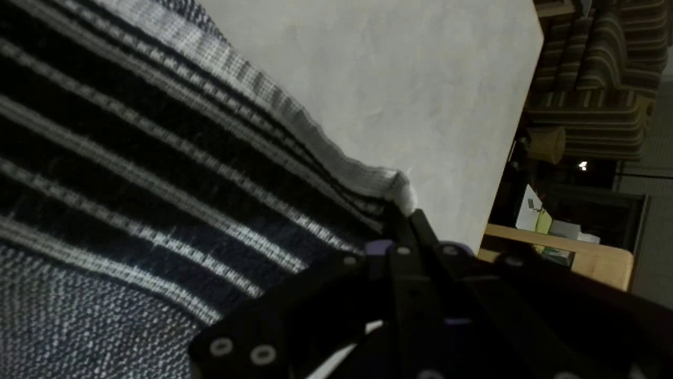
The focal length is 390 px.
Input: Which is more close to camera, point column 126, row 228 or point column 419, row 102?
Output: point column 126, row 228
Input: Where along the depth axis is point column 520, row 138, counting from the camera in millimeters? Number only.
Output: 2533
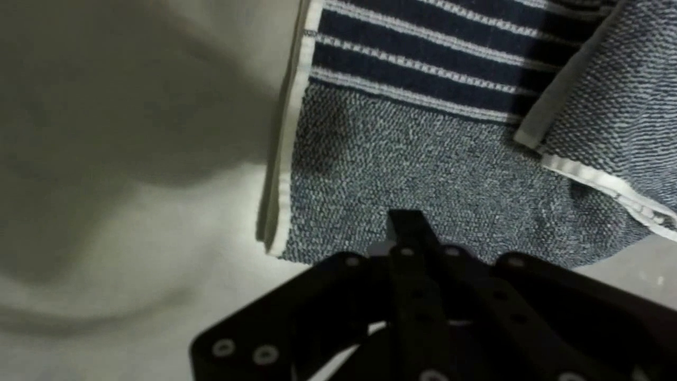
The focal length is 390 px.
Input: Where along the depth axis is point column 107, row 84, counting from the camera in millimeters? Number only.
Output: 198
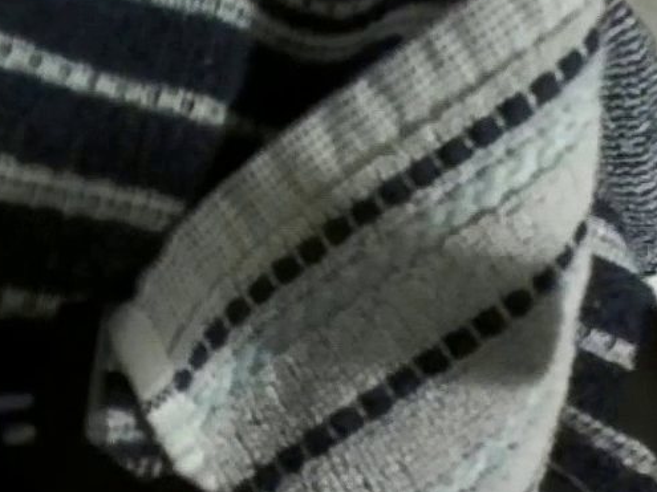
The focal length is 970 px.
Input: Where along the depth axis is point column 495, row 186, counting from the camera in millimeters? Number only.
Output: 161
